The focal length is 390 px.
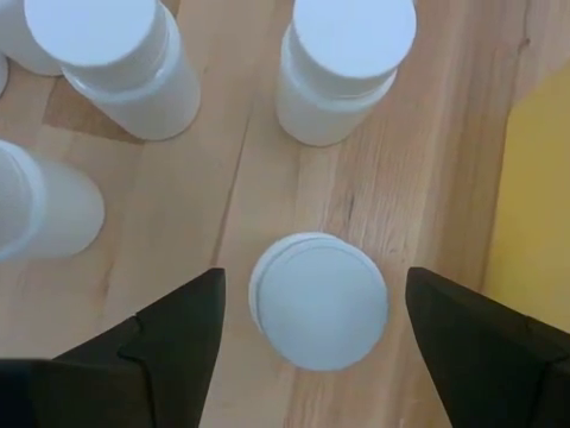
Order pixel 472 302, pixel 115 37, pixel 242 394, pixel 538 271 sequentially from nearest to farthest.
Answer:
1. pixel 472 302
2. pixel 115 37
3. pixel 538 271
4. pixel 242 394

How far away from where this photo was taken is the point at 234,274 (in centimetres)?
17.2

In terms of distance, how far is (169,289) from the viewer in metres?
0.170

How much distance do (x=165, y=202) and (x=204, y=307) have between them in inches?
3.86

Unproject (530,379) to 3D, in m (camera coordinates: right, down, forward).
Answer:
(0.039, 0.027, 0.061)

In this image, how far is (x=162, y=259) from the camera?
0.171 m

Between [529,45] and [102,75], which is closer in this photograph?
[102,75]

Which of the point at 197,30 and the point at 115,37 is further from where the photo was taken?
the point at 197,30

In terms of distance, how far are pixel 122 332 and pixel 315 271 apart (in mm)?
53

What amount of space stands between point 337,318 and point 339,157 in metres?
0.093

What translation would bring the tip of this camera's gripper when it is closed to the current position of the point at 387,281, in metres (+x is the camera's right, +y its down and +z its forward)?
(0.038, 0.012, 0.068)

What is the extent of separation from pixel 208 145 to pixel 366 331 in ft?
0.364

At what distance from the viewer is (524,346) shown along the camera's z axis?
0.063 m

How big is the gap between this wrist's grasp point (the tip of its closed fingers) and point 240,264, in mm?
70

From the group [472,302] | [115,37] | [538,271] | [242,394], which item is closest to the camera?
[472,302]

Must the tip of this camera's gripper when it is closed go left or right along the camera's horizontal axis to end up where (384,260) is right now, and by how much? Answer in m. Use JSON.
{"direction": "right", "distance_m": 0.036}

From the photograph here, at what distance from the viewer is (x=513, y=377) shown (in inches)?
2.56

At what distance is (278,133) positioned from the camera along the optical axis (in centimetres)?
17.8

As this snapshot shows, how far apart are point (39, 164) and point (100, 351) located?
9.0 cm

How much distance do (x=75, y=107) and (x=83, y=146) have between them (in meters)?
0.018

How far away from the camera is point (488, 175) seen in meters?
0.183

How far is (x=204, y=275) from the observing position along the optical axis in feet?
0.329

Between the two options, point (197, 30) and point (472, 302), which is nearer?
point (472, 302)

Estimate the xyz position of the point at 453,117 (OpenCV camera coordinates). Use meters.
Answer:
(0.080, -0.046, 0.185)

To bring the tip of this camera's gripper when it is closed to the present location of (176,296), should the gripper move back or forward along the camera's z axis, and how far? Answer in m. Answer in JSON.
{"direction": "back", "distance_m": 0.025}

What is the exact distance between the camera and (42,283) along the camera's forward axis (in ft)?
0.545

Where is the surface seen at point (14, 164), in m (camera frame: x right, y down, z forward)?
(-0.080, -0.015, 0.112)
